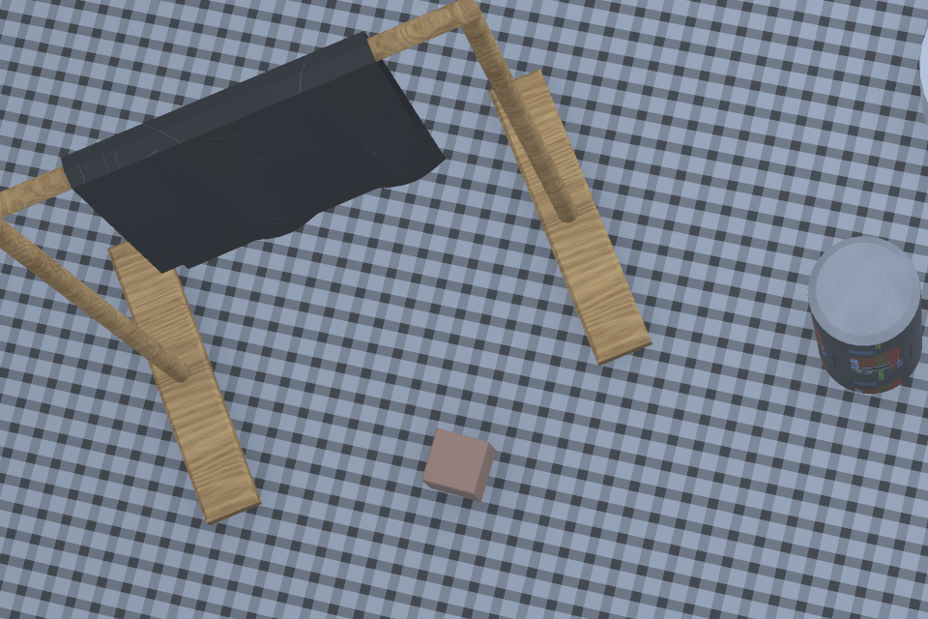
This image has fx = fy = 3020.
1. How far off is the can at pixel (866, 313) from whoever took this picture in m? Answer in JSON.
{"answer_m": 1.42}
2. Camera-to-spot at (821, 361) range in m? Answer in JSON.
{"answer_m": 1.56}
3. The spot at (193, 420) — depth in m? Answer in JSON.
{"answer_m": 1.59}
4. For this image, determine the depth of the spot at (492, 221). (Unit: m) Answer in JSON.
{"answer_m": 1.60}
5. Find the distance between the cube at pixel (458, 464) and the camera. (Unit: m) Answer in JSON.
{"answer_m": 1.55}
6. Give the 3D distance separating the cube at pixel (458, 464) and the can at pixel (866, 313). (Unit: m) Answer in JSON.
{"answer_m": 0.24}
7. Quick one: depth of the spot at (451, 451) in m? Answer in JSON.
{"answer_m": 1.55}
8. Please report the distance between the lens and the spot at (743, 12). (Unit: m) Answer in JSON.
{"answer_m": 1.60}
